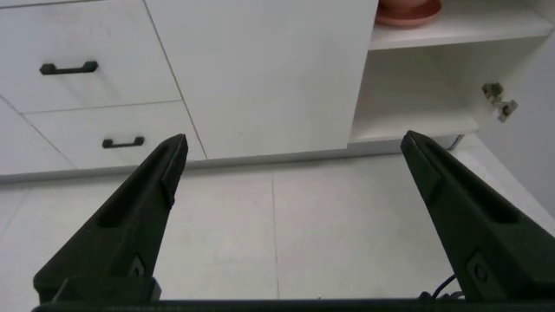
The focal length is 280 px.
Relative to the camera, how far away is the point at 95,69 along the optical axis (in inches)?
18.90

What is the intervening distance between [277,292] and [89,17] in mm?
622

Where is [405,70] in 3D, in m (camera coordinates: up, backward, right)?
(0.287, -0.907, 0.415)

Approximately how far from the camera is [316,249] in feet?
2.235

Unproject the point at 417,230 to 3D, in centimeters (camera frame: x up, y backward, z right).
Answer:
(-17.8, -70.2, 35.2)

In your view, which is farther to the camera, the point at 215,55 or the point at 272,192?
the point at 272,192

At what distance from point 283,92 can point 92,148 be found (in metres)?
0.461

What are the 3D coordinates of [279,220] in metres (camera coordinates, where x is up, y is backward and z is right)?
(-0.159, -0.731, 0.006)

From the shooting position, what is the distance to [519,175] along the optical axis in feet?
2.160

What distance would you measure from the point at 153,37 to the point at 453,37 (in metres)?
0.552

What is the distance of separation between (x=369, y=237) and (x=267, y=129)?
366mm

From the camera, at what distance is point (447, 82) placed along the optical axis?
845 mm

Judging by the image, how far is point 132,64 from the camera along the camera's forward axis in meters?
0.488

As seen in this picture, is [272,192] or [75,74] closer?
[75,74]

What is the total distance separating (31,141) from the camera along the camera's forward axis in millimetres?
618

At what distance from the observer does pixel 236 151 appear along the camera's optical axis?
2.277 ft

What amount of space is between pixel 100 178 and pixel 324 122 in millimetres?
667

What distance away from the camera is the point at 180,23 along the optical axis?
44.1cm

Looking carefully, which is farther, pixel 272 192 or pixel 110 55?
pixel 272 192

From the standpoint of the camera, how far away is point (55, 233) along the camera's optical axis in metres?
0.719

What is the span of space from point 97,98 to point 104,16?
0.173m
